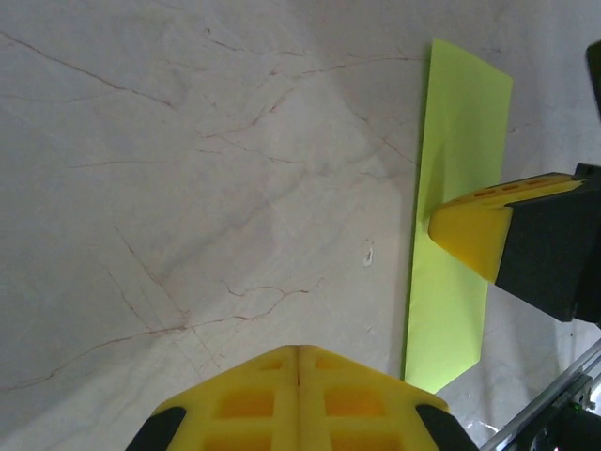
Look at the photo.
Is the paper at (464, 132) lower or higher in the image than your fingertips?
higher
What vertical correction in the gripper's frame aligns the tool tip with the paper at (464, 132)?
up by 1.1 inches
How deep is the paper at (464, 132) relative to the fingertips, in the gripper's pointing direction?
5.6 inches
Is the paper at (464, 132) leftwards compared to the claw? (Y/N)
N
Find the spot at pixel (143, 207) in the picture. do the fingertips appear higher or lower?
lower
